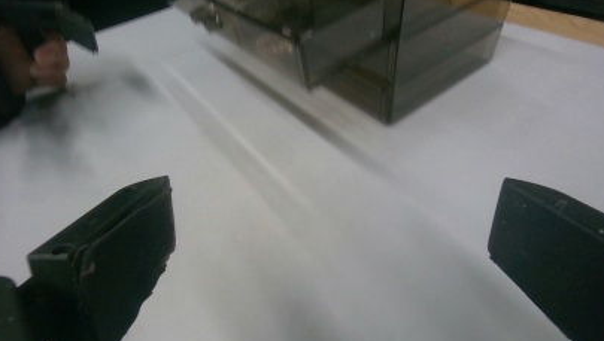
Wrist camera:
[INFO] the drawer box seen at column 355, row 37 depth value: 18.4 cm
